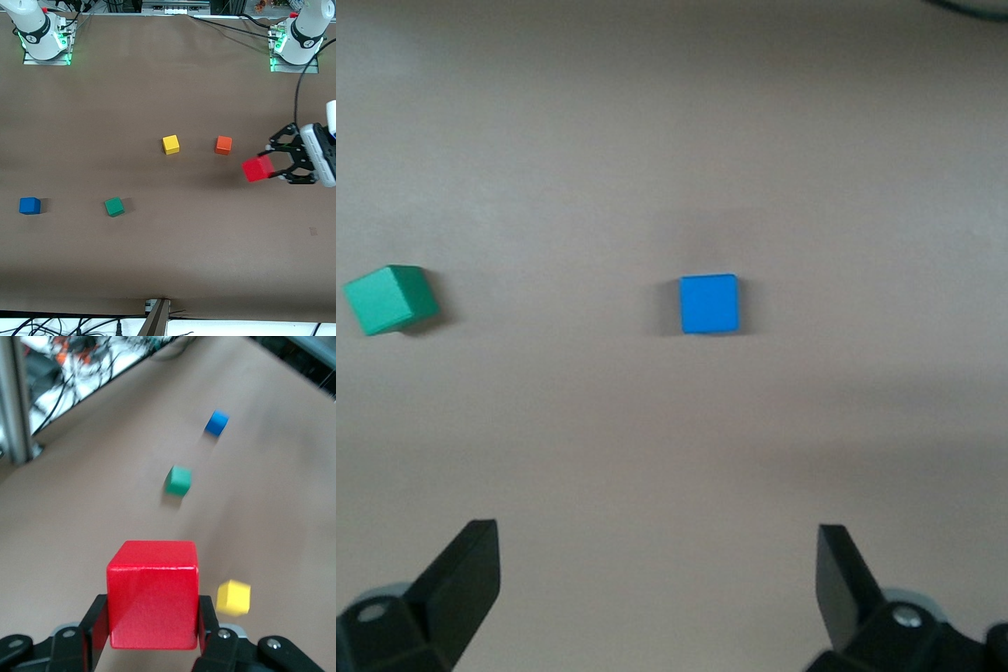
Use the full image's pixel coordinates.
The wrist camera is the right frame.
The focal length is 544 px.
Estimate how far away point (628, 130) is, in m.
0.502
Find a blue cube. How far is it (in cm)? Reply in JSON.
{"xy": [708, 302], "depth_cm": 47.0}
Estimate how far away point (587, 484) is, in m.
0.536
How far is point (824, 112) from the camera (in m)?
0.499
